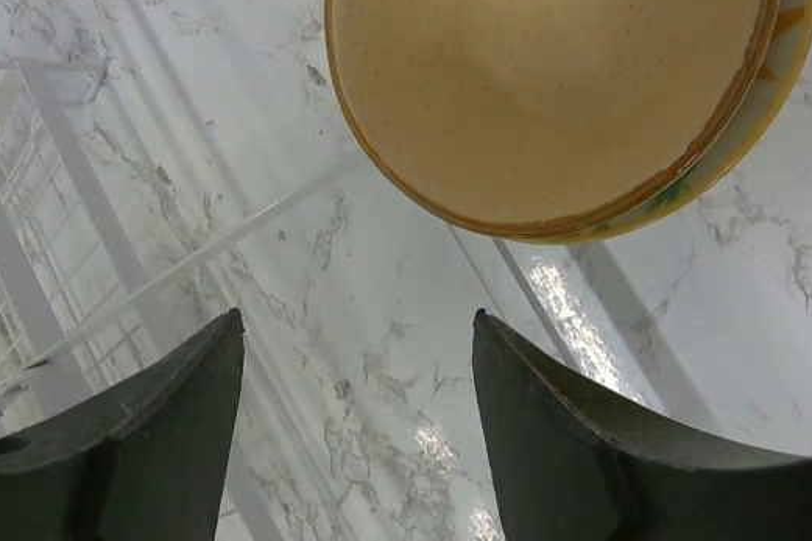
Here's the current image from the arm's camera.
remaining stroke from the gripper tips to the patterned bowl at pixel (775, 81) (centimeters) ... 3.1
the patterned bowl at pixel (775, 81) left or right of hand ... right
